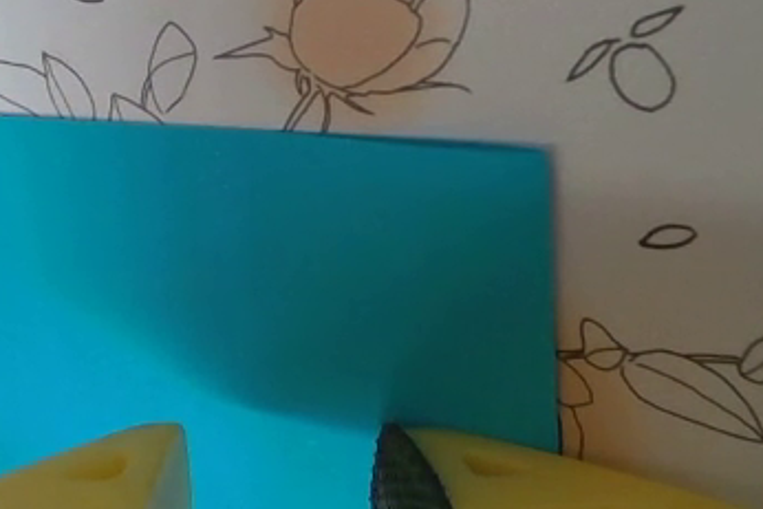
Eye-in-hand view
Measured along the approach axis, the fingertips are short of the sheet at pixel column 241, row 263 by 1.0 centimetres.
